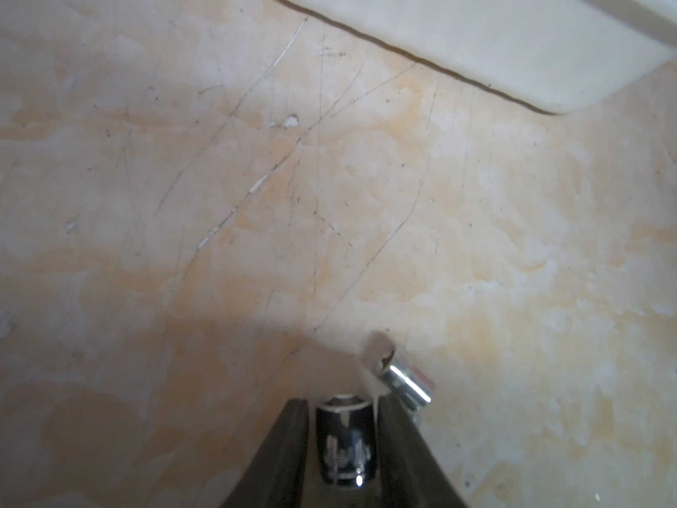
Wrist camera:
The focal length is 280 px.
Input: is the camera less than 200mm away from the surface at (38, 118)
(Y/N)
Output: Y.
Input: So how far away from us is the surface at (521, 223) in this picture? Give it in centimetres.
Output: 15cm.
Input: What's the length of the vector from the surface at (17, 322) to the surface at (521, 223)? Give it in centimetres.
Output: 20cm.
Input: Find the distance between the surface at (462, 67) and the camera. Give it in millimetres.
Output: 146mm.
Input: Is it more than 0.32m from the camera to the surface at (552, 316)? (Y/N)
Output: N.
